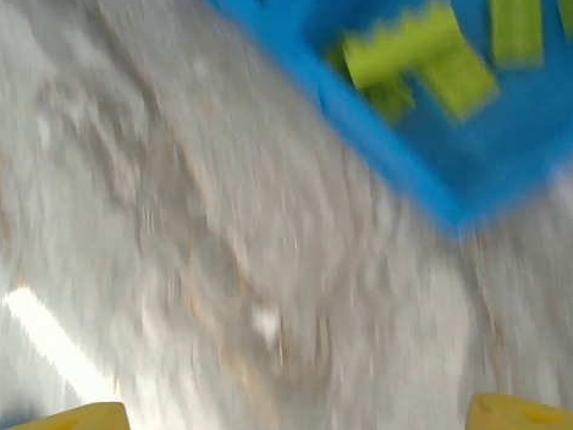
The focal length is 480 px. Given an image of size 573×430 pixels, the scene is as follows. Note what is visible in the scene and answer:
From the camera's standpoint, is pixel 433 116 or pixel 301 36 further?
pixel 433 116

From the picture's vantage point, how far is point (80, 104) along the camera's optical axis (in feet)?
1.088

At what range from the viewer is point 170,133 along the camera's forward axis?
0.328m

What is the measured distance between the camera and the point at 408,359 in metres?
0.311

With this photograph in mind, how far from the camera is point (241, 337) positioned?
316 mm

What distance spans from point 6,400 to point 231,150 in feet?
0.746

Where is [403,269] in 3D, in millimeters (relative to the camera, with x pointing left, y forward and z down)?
(-78, 316, 36)

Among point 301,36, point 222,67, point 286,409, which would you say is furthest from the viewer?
point 222,67

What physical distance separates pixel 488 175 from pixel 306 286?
137 mm

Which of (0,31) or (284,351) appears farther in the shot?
(0,31)

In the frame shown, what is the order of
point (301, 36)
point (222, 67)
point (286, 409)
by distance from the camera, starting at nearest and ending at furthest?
point (301, 36), point (286, 409), point (222, 67)

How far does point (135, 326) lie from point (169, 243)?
60 mm

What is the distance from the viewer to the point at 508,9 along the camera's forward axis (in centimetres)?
31.4

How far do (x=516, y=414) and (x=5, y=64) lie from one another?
37.4 cm

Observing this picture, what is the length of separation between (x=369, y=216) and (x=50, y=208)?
8.53 inches

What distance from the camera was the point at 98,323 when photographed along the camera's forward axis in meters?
0.319

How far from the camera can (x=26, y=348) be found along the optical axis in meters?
0.319

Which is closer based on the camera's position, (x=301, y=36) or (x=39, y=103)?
(x=301, y=36)

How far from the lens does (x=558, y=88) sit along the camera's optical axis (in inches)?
12.48

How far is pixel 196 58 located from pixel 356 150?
0.127 meters

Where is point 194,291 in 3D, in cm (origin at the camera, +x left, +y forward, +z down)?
(6.1, 31.9, 5.1)

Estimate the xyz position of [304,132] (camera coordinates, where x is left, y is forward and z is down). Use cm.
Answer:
(-1.2, 32.6, -5.5)

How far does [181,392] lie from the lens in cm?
31.4
